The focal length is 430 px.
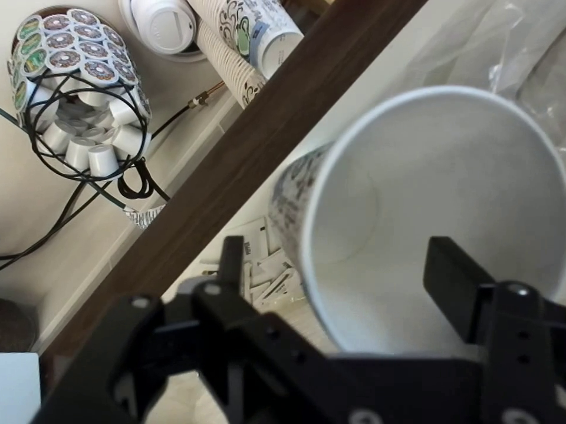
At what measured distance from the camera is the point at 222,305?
113 millimetres

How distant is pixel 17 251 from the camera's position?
0.94 metres

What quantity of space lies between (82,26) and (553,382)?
2.399 feet

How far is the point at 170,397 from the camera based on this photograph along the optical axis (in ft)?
1.07

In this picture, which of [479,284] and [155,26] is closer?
[479,284]

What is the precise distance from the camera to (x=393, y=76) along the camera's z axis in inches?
8.57

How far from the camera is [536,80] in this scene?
0.576 ft

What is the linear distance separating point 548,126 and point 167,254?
0.673 feet

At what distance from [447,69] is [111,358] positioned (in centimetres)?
18.9

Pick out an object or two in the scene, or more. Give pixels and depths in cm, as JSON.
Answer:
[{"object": "bottom shelf", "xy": [377, 85], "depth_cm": 21.9}]

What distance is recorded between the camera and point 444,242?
0.16 metres

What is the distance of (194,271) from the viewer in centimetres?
25.2

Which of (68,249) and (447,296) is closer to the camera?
(447,296)

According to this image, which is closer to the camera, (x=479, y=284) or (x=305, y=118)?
(x=479, y=284)

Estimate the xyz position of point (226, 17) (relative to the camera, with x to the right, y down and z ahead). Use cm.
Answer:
(-6.8, -23.2, 51.4)

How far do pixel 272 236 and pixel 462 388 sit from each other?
0.582 feet

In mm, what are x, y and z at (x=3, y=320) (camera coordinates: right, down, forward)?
(-652, 252, 968)

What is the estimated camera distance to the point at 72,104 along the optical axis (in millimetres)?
664
